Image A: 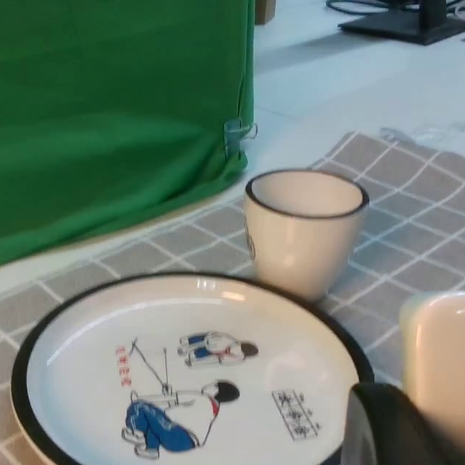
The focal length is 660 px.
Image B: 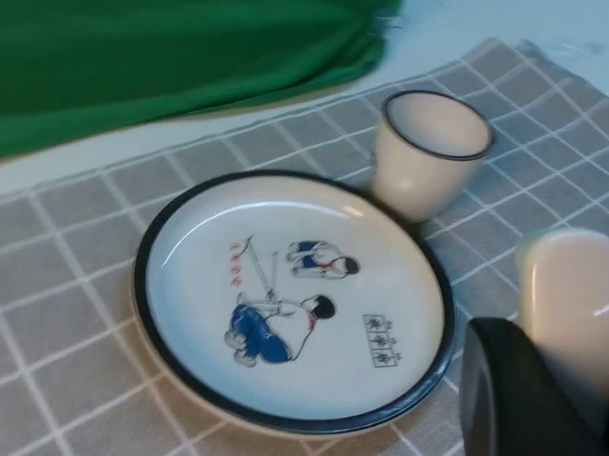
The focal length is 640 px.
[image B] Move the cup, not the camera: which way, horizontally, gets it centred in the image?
Left

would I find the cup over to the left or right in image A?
Right

